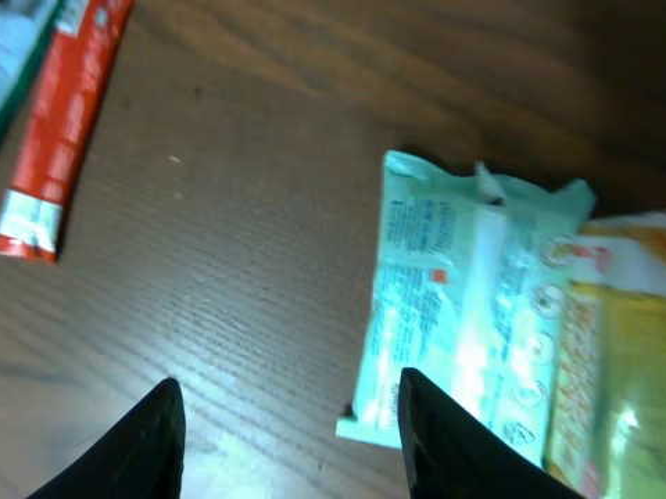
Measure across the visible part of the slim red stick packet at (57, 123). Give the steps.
Real size ~ 3.0 cm
Edges: (31, 116), (88, 133)
Apparent size = sqrt((88 - 31)**2 + (133 - 116)**2) = 59 px
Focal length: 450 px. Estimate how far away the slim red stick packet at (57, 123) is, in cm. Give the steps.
Distance = focal length * real size / apparent size = 450 * 3.0 / 59 = 22.9 cm
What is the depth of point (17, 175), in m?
0.227
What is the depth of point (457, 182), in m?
0.187
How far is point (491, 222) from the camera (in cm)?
17.5
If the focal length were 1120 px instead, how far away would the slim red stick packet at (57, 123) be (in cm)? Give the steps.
Distance = focal length * real size / apparent size = 1120 * 3.0 / 59 = 56.9 cm
